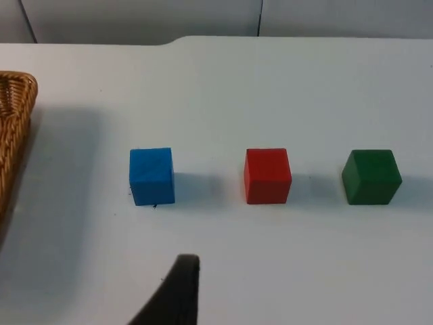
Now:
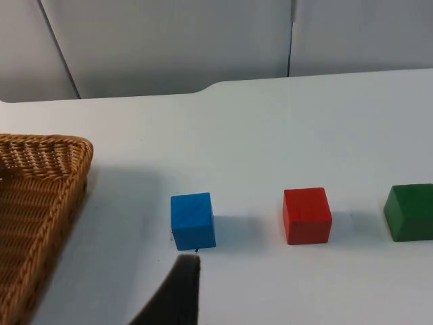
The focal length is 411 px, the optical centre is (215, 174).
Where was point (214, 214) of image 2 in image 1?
[175, 171]
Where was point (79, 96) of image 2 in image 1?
[35, 40]
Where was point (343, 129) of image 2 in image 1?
[308, 93]
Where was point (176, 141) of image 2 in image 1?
[139, 94]
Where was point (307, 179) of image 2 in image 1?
[270, 140]
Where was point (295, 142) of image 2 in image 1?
[261, 103]
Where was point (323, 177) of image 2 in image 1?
[284, 137]
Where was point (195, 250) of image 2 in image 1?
[154, 206]
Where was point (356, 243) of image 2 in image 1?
[313, 204]
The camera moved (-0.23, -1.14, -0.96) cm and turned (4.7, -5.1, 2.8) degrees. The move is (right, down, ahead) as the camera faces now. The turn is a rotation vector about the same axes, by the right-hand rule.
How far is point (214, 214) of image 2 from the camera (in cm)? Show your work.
Match in image 1: (175, 171)
Lens distortion: small
Corrected for the turn = (175, 171) rotated by (-4.7, 5.1, -2.8) degrees = (212, 206)
Disparity in y = 206 - 214 = -8 px, too small to triangulate
Depth by eye: about 52.7 cm
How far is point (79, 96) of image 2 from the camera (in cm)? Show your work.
Match in image 1: (35, 40)
Lens distortion: small
Corrected for the turn = (35, 40) rotated by (-4.7, 5.1, -2.8) degrees = (75, 88)
Disparity in y = 88 - 96 = -8 px, too small to triangulate
Depth by eye: about 78.4 cm
